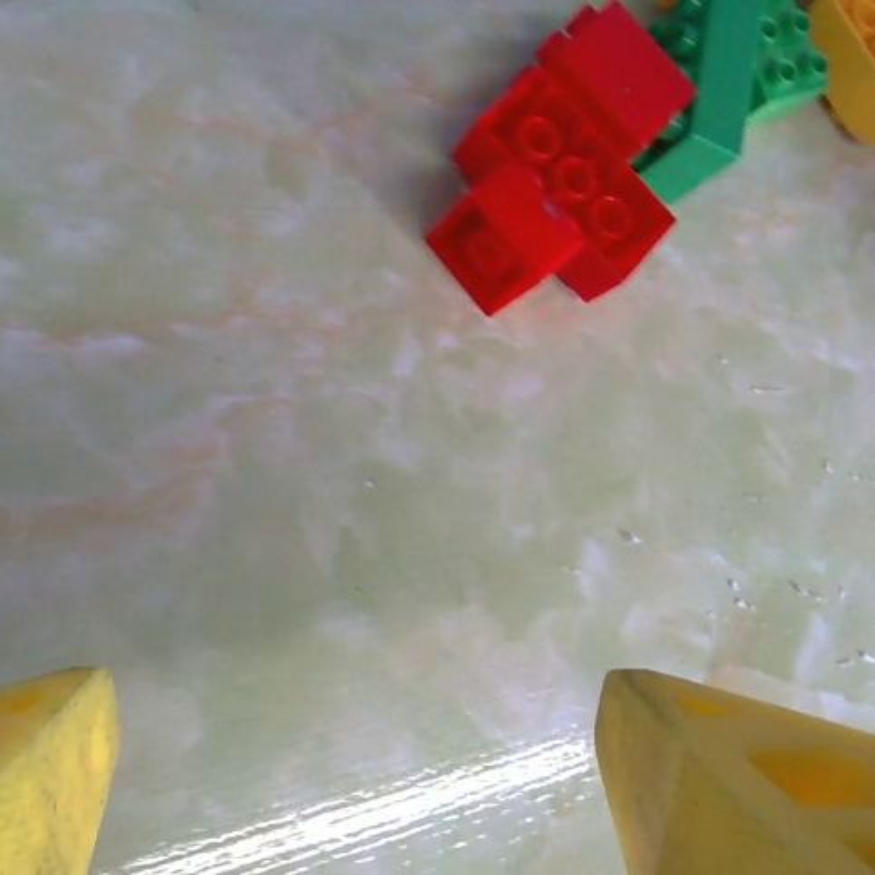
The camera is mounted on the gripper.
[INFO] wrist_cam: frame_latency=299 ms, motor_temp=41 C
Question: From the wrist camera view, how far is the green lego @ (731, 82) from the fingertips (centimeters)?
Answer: 22.5

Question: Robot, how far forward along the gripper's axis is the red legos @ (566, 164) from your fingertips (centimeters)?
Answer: 15.7

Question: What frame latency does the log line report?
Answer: 299 ms

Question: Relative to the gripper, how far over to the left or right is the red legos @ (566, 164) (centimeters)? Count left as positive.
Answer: -6.1

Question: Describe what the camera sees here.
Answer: Some red, green and yellow toy building bricks sit near the top right of a glossy, marbled pale surface. Two yellow gripper fingers reach in from the bottom corners, and a bright streak of reflected light lies between them.

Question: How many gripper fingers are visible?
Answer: There are two gripper fingers visible.

